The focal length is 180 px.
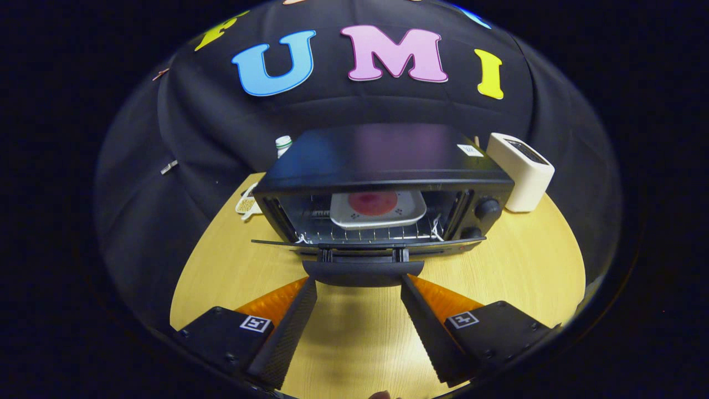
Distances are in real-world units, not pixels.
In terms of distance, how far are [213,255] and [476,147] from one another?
0.67 metres

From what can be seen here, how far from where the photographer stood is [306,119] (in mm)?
596

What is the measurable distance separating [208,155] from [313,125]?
49.7cm

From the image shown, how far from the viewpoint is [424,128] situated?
302mm

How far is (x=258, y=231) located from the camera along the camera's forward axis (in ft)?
1.34

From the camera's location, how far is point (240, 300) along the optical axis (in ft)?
0.88

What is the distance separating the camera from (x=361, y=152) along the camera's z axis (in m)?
0.24

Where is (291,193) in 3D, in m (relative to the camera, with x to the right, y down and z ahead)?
(-0.078, -0.017, 0.199)

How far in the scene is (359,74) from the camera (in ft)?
1.56

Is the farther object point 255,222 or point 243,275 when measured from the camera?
point 255,222

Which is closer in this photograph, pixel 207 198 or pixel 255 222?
pixel 255 222

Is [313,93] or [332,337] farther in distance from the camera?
[313,93]

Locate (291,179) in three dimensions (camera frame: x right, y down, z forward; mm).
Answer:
(-82, -37, 208)

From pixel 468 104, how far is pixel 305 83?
0.65 metres

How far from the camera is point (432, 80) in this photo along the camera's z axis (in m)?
0.48

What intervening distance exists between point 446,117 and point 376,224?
644 mm

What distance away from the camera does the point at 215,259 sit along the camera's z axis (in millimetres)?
359

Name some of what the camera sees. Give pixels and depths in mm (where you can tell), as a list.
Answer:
- green cap [283, 143]: 407 mm
- toaster oven [383, 166]: 208 mm
- round wooden table [514, 266]
- door handle [363, 271]: 153 mm
- white box-shaped appliance [520, 172]
- wire rack [365, 235]
